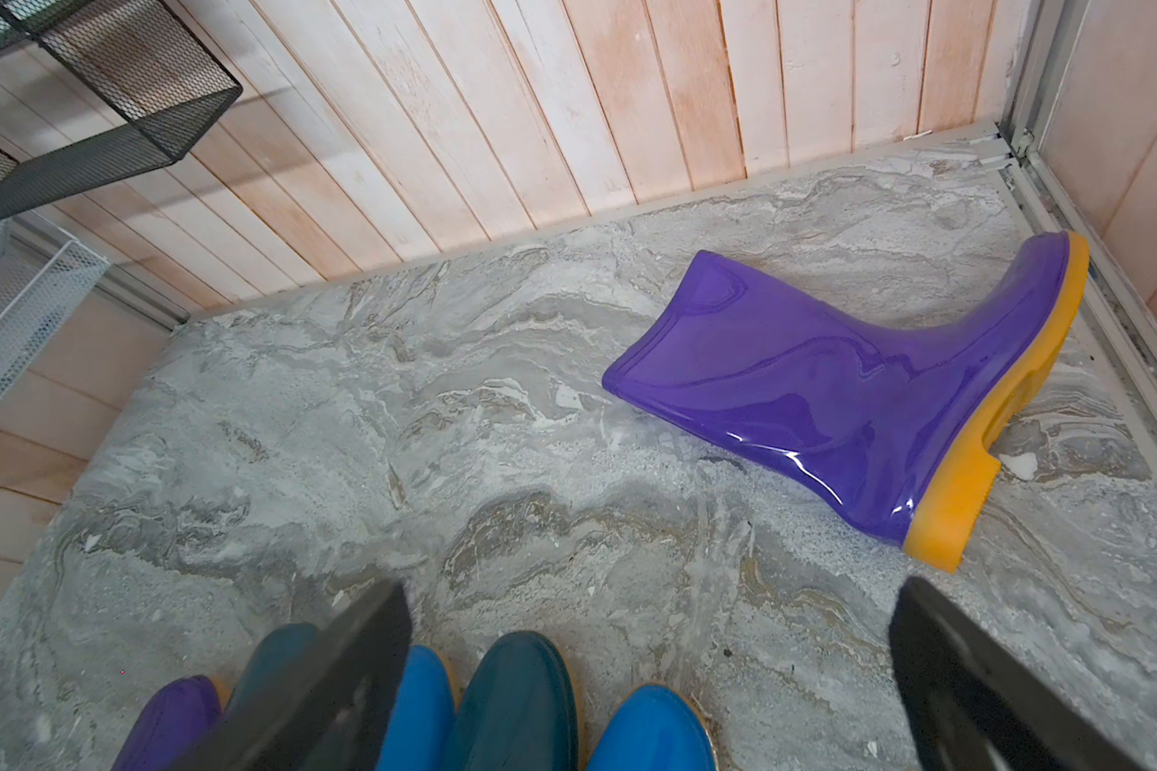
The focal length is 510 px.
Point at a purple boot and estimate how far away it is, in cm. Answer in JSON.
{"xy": [874, 411], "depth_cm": 34.2}
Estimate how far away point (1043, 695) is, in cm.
6.6
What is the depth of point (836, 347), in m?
0.385
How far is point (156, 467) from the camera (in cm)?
62.2
